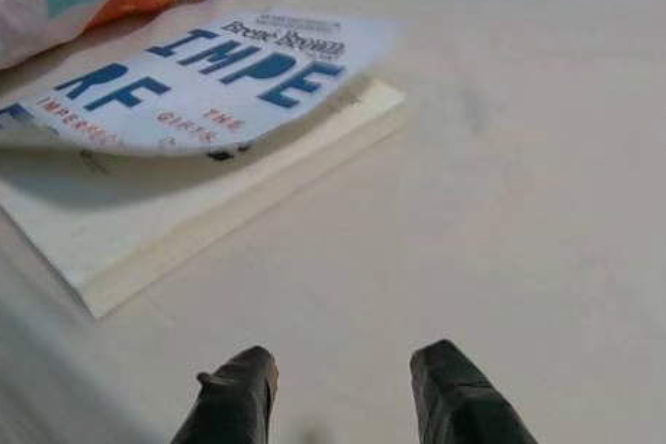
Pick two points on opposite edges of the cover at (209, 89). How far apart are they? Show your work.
True span ≈ 18.9 cm
Edge pixels: (8, 147), (391, 37)
Span in the image = √((391 - 8)² + (147 - 37)²) = 398 px
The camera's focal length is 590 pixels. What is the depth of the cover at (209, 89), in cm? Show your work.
Depth = focal length · true span / span in the image = 590 · 18.9 / 398 = 28.0 cm
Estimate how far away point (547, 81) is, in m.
0.334
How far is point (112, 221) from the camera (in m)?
0.236
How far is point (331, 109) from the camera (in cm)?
28.4
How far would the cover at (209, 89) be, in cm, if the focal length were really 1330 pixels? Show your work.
Depth = focal length · true span / span in the image = 1330 · 18.9 / 398 = 63.2 cm
